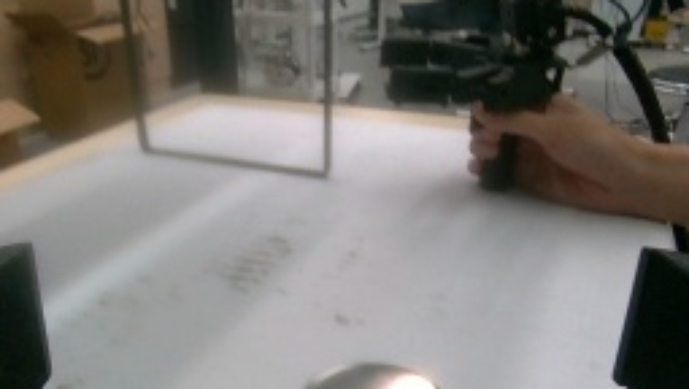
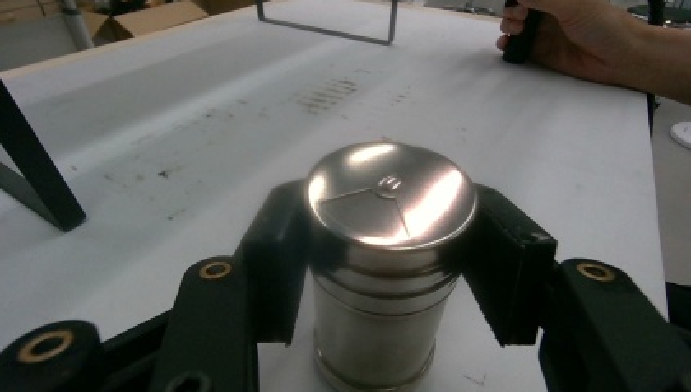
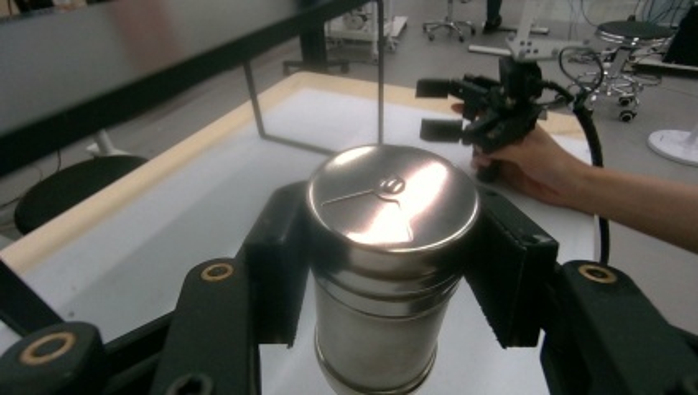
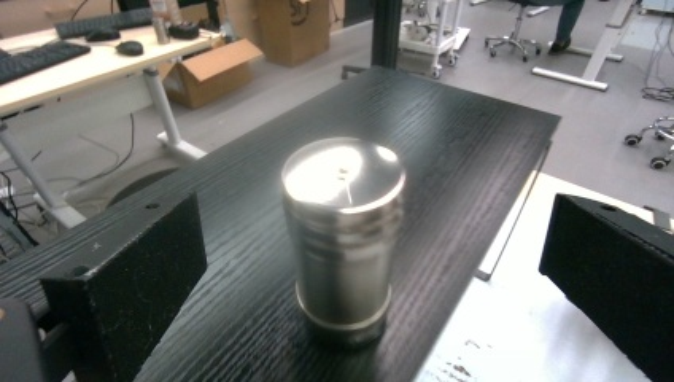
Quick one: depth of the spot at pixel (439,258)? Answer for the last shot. Around 18.3cm.
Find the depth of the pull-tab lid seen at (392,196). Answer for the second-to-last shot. The pull-tab lid seen at (392,196) sits about 8.0cm away.
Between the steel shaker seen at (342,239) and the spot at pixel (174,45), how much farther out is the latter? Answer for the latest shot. Looks like 106.7cm.
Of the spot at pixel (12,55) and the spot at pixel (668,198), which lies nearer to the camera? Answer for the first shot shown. The spot at pixel (668,198) is in front.
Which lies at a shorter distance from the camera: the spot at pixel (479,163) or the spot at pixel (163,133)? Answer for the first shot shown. Pretty sure it's the spot at pixel (479,163).
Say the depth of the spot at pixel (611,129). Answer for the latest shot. 198.4cm, roughly.
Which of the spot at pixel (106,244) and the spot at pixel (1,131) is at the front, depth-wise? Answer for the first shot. Pretty sure it's the spot at pixel (106,244).
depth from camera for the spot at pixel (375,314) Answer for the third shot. I'd say 7.8cm.
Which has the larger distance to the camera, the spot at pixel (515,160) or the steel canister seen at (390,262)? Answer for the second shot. The spot at pixel (515,160) is further away.
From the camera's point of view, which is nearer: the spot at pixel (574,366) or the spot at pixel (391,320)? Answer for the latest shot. The spot at pixel (391,320) sits closer.
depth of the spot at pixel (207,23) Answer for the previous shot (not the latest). Looks like 24.1cm.
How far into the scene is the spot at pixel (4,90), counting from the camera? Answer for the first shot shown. Estimated at 258.4cm.
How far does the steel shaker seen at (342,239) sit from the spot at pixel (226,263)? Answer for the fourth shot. About 10.0cm apart.
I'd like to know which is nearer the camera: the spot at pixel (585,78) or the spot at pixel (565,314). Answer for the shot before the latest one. That's the spot at pixel (565,314).
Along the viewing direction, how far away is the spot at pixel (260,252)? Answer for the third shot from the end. About 7.1cm from the camera.
